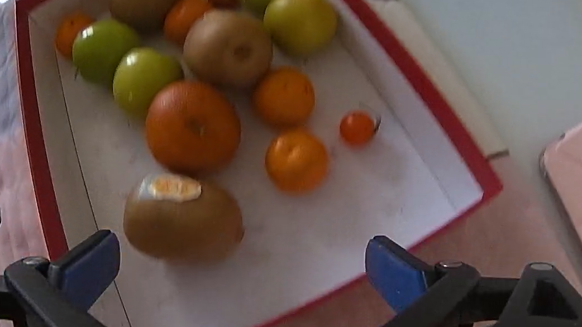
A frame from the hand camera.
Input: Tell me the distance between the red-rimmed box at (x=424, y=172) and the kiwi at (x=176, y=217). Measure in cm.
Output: 15.1 cm
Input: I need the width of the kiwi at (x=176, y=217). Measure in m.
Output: 0.045 m
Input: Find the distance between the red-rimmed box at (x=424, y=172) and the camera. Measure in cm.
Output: 24.0 cm
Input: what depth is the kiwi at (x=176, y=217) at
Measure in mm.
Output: 210 mm
